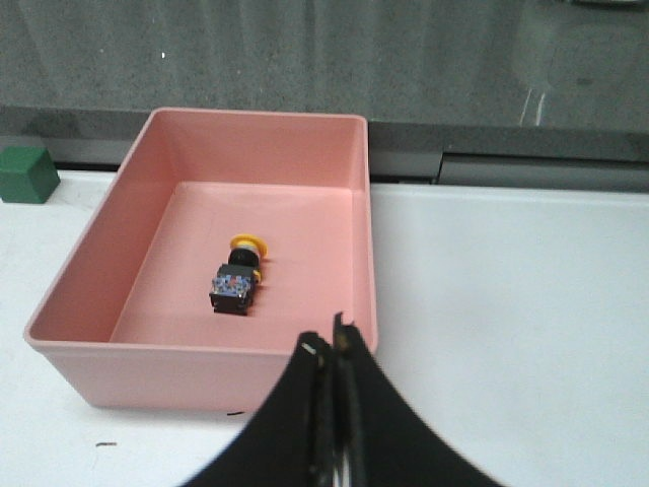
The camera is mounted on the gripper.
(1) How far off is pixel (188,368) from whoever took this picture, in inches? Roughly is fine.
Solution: 14 in.
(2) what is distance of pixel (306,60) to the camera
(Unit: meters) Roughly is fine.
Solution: 0.68 m.
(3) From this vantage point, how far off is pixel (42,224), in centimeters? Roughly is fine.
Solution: 56 cm.
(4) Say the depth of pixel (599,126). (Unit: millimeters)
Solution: 576 mm.
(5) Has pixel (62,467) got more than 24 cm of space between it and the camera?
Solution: Yep.
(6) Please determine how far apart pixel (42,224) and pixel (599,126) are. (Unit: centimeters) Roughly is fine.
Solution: 64 cm.
